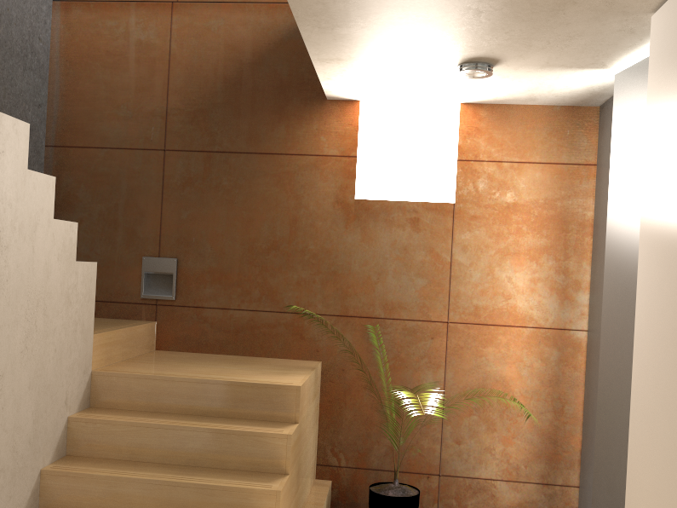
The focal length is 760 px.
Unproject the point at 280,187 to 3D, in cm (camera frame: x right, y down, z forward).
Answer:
(-36, -41, 465)

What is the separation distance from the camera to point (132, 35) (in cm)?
474

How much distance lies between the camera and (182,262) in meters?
4.68

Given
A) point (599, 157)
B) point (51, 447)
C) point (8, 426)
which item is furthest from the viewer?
point (599, 157)

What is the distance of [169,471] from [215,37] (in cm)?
271

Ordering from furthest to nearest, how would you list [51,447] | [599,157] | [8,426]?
[599,157] > [51,447] > [8,426]

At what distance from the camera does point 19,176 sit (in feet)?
9.49

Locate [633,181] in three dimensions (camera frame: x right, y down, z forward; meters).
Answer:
(1.32, -0.32, 3.45)

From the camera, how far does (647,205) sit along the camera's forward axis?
2844mm

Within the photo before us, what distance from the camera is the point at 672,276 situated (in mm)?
2548

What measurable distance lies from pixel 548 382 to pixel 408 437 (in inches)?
35.1

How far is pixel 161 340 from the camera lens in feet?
15.4

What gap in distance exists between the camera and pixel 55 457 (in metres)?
3.33

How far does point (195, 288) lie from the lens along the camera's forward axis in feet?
15.3

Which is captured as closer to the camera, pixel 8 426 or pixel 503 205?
pixel 8 426

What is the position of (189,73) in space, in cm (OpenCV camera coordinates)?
(-93, -113, 471)

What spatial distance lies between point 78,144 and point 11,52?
686 mm

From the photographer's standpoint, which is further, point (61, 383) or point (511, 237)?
point (511, 237)

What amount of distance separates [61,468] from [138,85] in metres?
2.50

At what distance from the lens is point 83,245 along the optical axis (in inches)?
186

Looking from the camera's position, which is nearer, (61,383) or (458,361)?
(61,383)

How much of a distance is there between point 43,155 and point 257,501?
2808mm

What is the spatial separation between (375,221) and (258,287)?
2.72 feet
